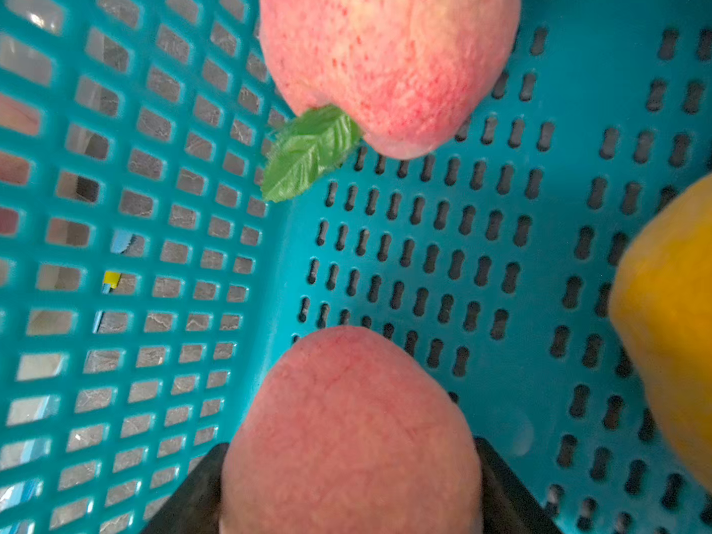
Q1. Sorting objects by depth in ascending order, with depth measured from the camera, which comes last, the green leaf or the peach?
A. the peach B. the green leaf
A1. B

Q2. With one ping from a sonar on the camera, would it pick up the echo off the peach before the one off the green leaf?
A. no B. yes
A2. B

